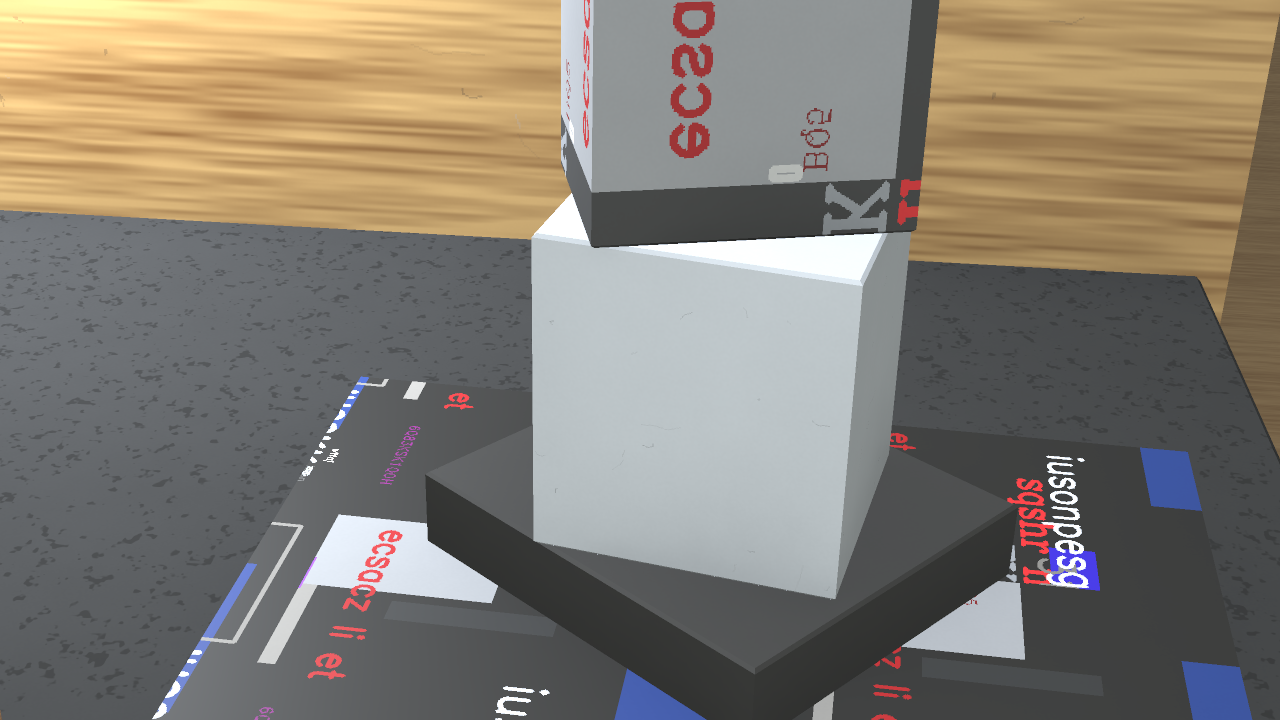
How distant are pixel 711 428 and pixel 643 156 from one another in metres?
0.062

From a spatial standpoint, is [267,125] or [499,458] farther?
[267,125]

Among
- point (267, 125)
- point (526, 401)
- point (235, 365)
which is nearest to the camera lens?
point (526, 401)

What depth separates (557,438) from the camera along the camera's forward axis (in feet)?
1.299

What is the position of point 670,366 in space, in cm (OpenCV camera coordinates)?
(0.6, 0.1, 37.9)

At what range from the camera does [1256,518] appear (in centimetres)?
51.7

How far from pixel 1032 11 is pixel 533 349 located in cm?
31.0

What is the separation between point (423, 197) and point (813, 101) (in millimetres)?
337

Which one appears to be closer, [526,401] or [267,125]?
[526,401]

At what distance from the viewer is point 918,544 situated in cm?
41.4

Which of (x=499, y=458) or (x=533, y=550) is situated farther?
(x=499, y=458)

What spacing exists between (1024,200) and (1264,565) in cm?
20.1

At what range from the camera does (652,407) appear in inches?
15.15

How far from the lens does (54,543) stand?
493mm

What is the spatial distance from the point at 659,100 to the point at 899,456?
0.135 m

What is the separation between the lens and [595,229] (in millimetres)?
366

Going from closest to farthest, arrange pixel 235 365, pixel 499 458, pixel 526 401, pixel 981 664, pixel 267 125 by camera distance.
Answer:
1. pixel 981 664
2. pixel 499 458
3. pixel 526 401
4. pixel 235 365
5. pixel 267 125

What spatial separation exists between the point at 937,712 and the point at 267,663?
15.0 cm

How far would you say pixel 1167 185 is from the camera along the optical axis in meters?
0.649

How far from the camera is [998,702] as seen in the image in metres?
0.397

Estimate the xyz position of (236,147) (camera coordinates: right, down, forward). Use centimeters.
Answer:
(-15.2, -8.0, 67.4)

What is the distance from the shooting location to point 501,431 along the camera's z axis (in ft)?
1.633

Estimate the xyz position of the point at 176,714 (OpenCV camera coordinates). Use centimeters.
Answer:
(-10.0, 7.7, 38.7)
